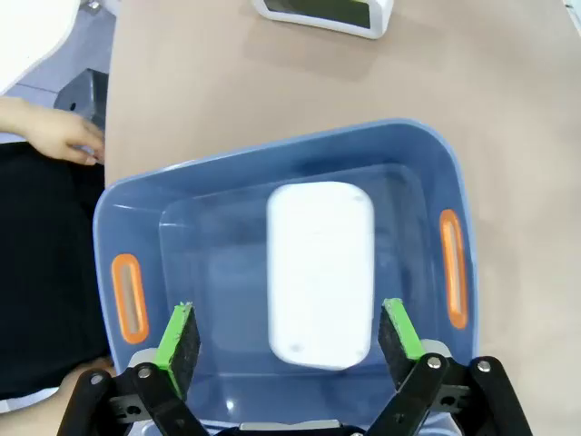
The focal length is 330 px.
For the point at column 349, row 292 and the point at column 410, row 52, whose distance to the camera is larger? the point at column 410, row 52
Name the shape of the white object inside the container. Rectangle with rounded corners
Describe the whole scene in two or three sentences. A blue plastic bin with orange handles sits on a light tabletop, with a white rounded object lying inside it. Two black gripper fingers with green edges reach in from the bottom of the view. A person in dark clothing is partly visible on the left, and part of a white device with a dark screen shows at the top.
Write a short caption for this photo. Gripper above a blue bin
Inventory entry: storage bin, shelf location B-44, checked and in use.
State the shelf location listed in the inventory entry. The listed shelf location is B-44.
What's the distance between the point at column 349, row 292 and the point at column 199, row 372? 19.2 cm
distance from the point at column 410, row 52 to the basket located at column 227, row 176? 21.3 cm
